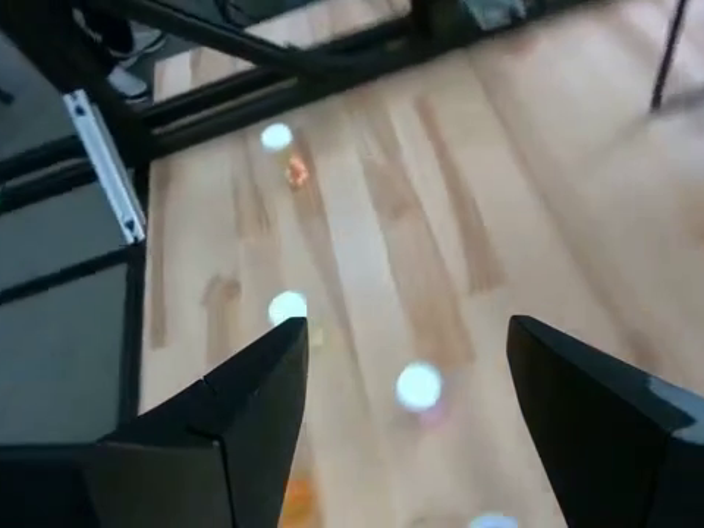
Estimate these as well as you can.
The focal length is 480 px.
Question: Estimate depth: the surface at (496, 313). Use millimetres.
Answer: 358

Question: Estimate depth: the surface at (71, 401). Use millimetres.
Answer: 431

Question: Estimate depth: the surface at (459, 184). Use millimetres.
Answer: 426

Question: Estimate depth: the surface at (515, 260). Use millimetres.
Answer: 375

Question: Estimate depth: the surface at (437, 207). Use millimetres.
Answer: 420

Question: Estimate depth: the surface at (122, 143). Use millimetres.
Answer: 528

